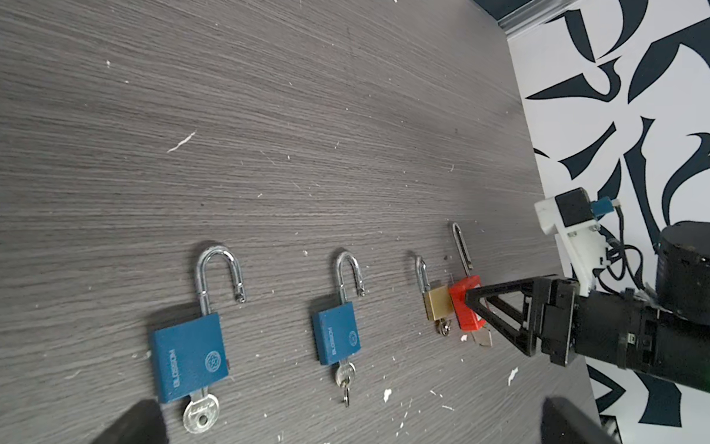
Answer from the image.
Give the depth of the key located at column 482, row 339 relative to the camera.
Roughly 0.464 m.
Would you say pixel column 393, row 27 is behind pixel column 483, row 193, depth-wise, from the camera's view? Yes or no?
no
Is the separation between pixel column 453, row 320 and the camera under 0.3 m? Yes or no?
no
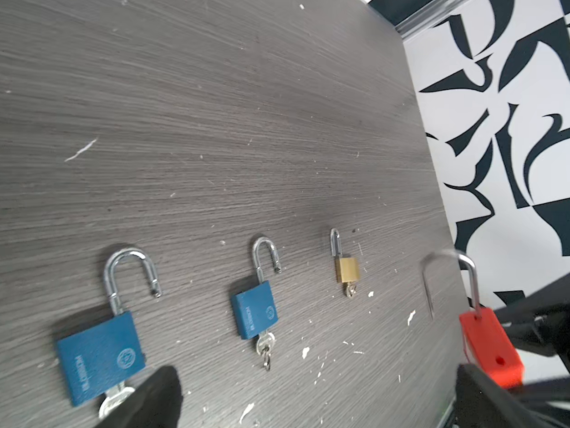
Give the depth of the small brass padlock located at column 347, row 269 relative to the camera.
Roughly 0.363 m.
Would you say pixel column 558, row 8 is behind the blue padlock located at column 100, row 360, depth-wise, from the camera's view? Yes or no?
yes
Is the separation between pixel column 312, row 213 and the camera under 0.17 m? Yes or no?
no
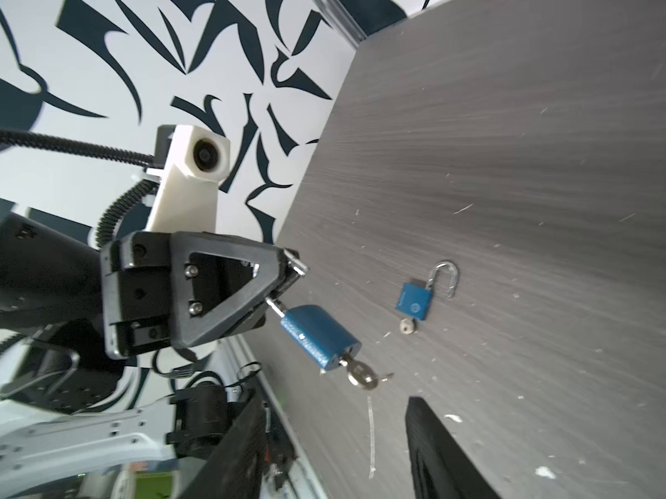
Give the depth of pixel column 650, row 474 relative to the camera.
Roughly 0.177 m.
Would you say pixel column 378, row 61 is behind pixel column 529, row 436, depth-wise, from the camera's view? Yes or no?
yes
Is the separation between pixel column 346, row 174 and the camera under 0.8 m? Yes or no?
yes
